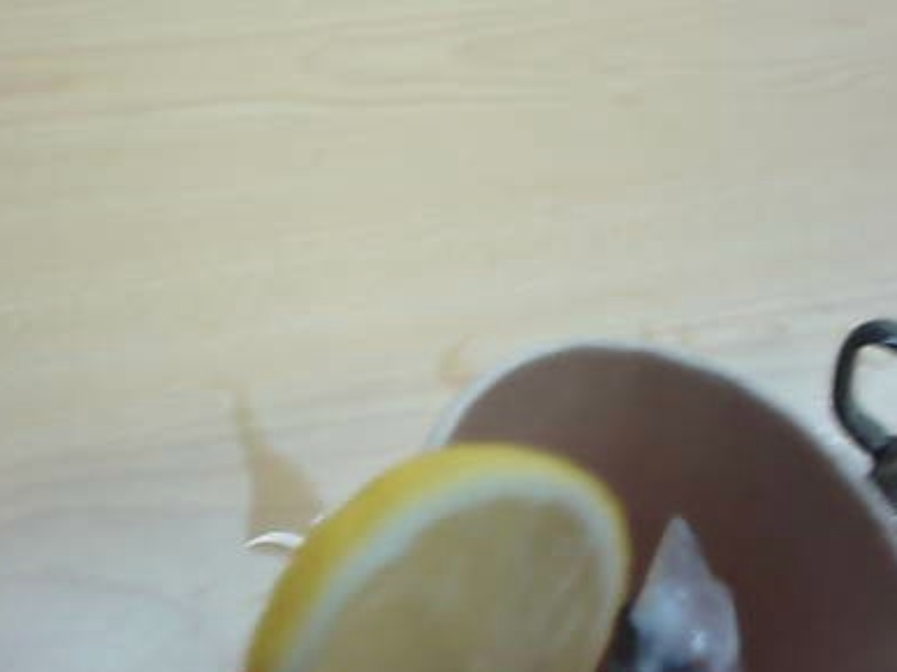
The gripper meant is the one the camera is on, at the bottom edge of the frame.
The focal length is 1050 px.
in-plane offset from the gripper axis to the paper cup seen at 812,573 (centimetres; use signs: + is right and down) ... (8, 5)
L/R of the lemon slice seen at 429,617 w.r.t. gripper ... right
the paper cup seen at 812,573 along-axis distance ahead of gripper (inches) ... 2
